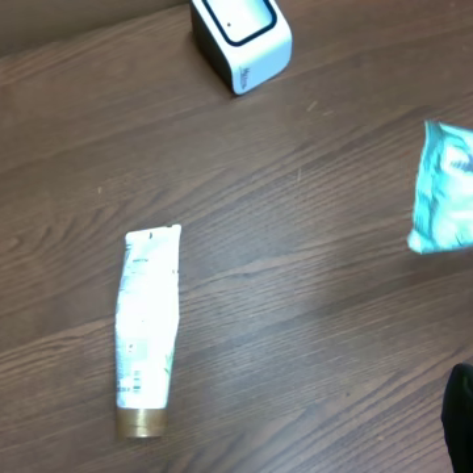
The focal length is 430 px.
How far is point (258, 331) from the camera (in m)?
0.469
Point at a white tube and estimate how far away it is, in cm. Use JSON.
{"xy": [147, 300], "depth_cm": 44.7}
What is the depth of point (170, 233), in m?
0.491
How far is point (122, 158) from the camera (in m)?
0.529
